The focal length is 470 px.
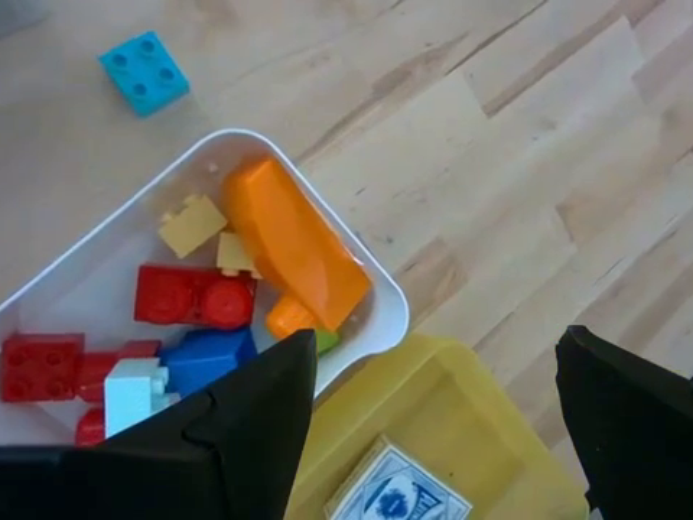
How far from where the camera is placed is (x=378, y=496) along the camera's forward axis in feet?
1.04

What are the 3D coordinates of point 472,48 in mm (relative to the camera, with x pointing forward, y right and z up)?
(326, 90, 151)

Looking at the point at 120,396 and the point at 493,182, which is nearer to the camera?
the point at 120,396

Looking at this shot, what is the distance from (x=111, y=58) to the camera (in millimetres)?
252

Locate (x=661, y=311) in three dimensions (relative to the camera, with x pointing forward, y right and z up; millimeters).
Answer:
(395, 286, -46)

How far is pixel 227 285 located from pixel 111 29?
0.16 meters

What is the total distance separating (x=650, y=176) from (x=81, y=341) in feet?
1.43

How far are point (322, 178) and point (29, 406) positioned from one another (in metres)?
0.21

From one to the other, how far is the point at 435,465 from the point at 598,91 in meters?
0.32

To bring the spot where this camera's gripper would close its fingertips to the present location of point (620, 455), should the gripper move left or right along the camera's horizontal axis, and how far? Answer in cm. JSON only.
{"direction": "right", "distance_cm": 2.6}

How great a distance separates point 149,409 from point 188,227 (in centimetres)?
9.3

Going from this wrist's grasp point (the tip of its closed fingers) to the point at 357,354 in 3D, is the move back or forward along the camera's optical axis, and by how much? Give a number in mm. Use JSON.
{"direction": "forward", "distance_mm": 156}

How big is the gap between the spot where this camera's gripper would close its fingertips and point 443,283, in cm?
23.6

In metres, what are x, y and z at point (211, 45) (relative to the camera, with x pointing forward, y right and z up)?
(0.285, -0.079, 0.127)

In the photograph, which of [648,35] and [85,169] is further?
[648,35]

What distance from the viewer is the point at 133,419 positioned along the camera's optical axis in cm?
22.9

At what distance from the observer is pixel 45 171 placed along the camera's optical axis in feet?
0.89

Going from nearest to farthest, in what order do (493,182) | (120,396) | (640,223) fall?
(120,396) → (493,182) → (640,223)

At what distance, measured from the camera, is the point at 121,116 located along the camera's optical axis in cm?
27.7

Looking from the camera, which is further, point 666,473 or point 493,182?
point 493,182

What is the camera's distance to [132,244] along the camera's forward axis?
0.909ft

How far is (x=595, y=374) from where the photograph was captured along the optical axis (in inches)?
3.21

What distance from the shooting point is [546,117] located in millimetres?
346

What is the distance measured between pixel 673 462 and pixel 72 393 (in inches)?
10.94

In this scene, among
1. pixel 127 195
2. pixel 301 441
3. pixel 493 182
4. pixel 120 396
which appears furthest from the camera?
pixel 493 182

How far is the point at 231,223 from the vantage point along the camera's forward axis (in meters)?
0.25

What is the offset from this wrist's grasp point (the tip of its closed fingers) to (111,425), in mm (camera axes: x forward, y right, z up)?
(119, -129, -57)
